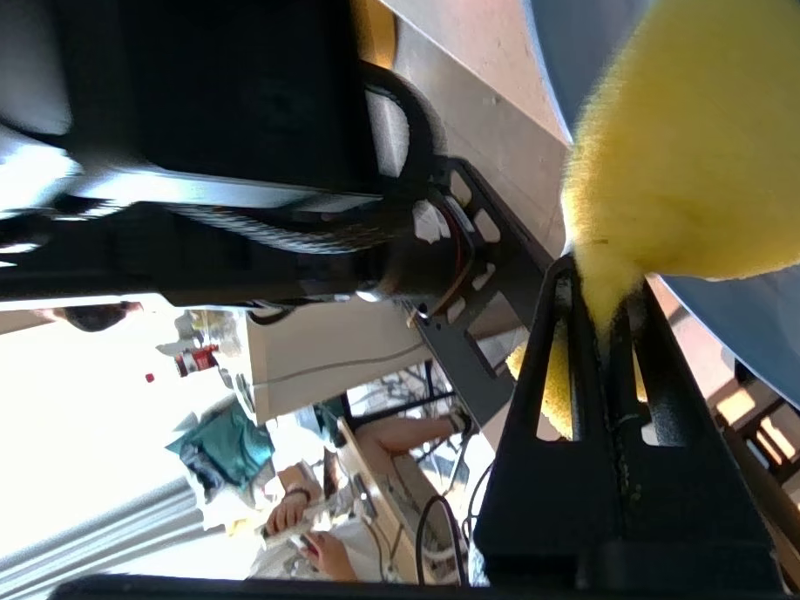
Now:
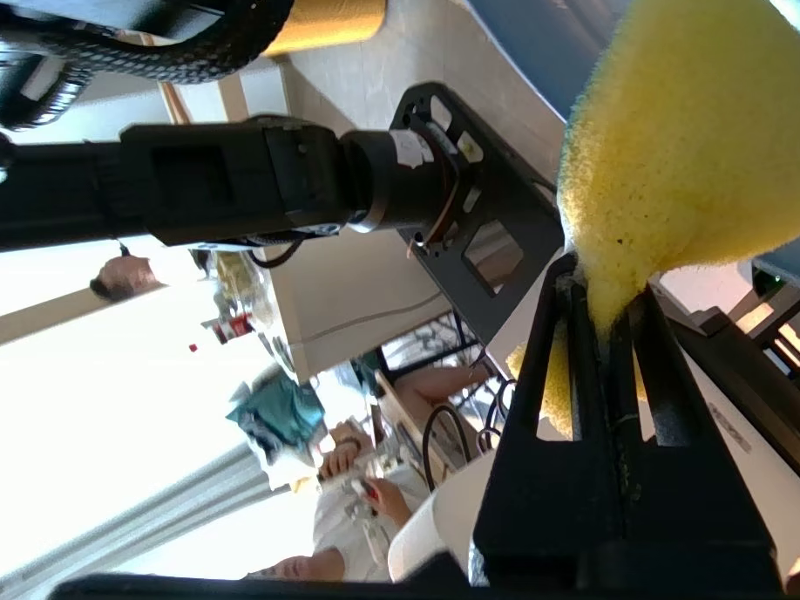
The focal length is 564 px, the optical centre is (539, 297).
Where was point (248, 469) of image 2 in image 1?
[183, 506]
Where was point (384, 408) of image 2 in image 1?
[343, 457]
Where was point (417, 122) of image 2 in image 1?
[435, 194]
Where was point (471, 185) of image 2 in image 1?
[485, 263]
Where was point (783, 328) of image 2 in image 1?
[764, 421]
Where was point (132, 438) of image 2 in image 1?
[60, 461]
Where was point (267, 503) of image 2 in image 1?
[196, 544]
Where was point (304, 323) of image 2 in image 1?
[272, 364]
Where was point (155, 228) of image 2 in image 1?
[164, 288]
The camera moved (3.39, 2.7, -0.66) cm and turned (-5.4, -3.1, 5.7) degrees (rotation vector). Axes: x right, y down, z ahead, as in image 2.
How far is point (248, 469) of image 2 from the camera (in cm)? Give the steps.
In image 1: (183, 506)
Lens distortion: small
With the camera's turn undone = (183, 506) rotated by (5.4, 3.1, -5.7) degrees = (253, 473)
Shift in x = 253 - 248 = 5 px, too small to triangulate
Estimated depth ≈ 449.8 cm
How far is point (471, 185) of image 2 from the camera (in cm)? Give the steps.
In image 1: (485, 263)
Lens distortion: small
With the camera's turn undone = (485, 263) rotated by (5.4, 3.1, -5.7) degrees = (509, 214)
Shift in x = 509 - 471 = 38 px
Pixels from centre = 509 - 539 = -30 px
Depth = (focal length · move right - pixels from centre · move ahead) / shift = (564 · 3.39 - (-30) · (-0.66)) / 38 = (1911.96 - 19.8) / 38 = 1892.16 / 38 = 49.8 cm
